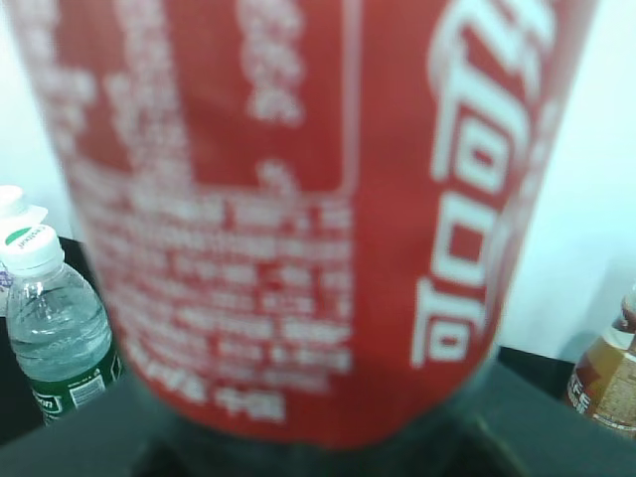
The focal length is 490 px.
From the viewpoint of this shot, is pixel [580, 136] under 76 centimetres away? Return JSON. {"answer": true}
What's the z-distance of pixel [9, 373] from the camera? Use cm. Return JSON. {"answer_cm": 39.5}
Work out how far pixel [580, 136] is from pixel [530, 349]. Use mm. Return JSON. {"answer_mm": 197}
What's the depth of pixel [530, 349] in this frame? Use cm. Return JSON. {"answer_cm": 43.4}
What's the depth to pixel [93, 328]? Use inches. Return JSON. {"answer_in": 12.7}
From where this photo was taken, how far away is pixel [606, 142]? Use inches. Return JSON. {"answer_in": 13.1}
